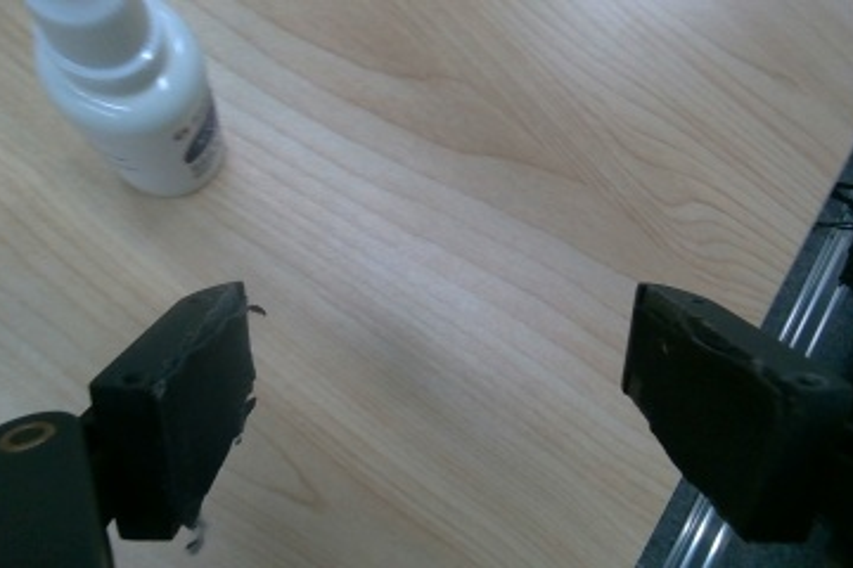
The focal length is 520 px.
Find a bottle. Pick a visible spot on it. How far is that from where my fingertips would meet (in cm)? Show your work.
Where the fingertips would meet: pixel (437, 323), depth: about 11.2 cm
Bottle: pixel (138, 100), depth: about 9.6 cm
Forward = object depth - fingertip depth = 9.6 - 11.2 = -1.6 cm
Right of the fingertips: about -5.7 cm
Down from the fingertips: about -4.3 cm
Total distance = sqrt(forward^2 + right^2 + down^2) = sqrt((-1.6)^2 + (-5.7)^2 + (-4.3)^2) = 7.3 cm
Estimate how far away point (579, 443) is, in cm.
16.8
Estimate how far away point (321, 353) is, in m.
0.15
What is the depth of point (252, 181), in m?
0.15
